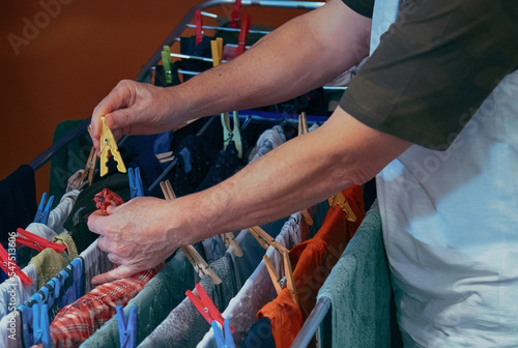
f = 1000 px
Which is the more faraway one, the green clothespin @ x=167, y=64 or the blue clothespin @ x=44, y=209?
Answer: The green clothespin.
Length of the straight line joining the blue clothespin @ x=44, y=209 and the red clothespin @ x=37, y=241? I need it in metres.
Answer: About 0.103 metres.
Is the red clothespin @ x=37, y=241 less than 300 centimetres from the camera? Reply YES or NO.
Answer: YES.
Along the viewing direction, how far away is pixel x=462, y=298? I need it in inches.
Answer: About 51.6 inches.
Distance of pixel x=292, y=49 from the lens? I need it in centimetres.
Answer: About 145.4 centimetres.
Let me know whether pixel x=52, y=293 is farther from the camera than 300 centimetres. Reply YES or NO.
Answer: NO.
